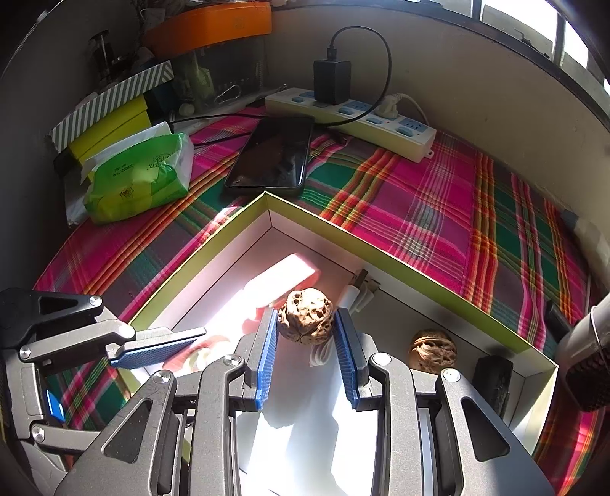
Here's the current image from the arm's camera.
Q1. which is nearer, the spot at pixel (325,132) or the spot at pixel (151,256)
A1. The spot at pixel (151,256).

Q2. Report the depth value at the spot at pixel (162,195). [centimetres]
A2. About 19.2 cm.

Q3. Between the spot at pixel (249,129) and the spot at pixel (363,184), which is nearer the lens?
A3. The spot at pixel (363,184).

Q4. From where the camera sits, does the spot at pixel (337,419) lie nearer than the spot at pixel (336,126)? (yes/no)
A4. Yes.

